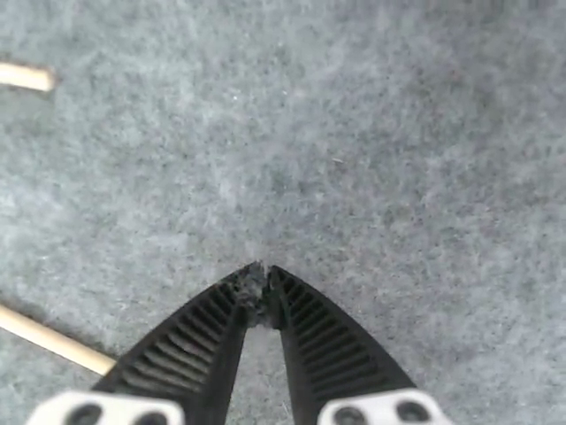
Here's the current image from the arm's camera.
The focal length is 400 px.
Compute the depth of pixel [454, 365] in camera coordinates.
14.9 cm
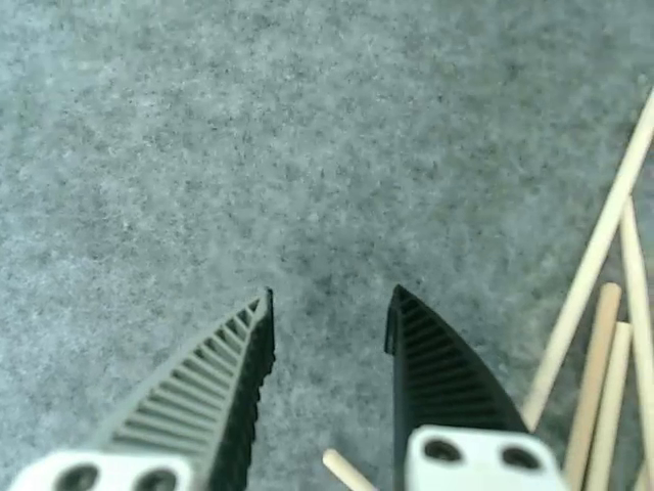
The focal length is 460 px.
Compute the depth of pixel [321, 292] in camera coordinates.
15.8 cm
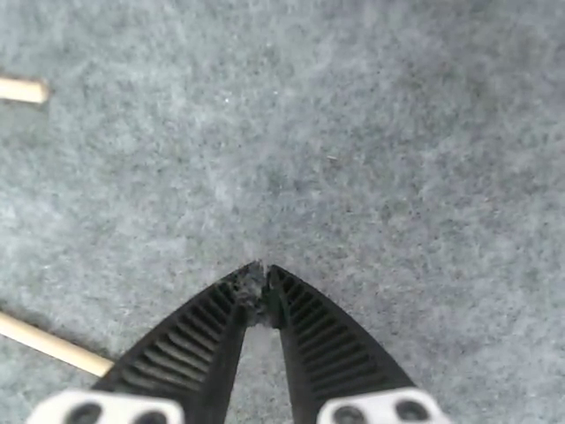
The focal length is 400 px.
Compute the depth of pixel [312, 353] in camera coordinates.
9.4 cm
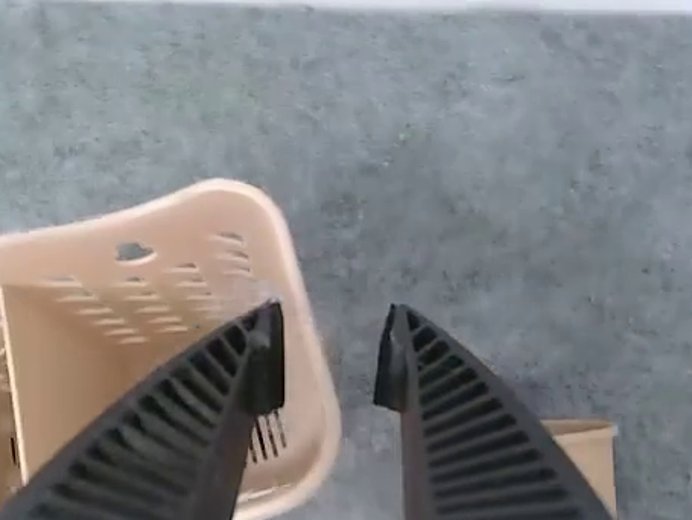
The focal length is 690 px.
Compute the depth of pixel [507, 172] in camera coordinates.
34.3 cm
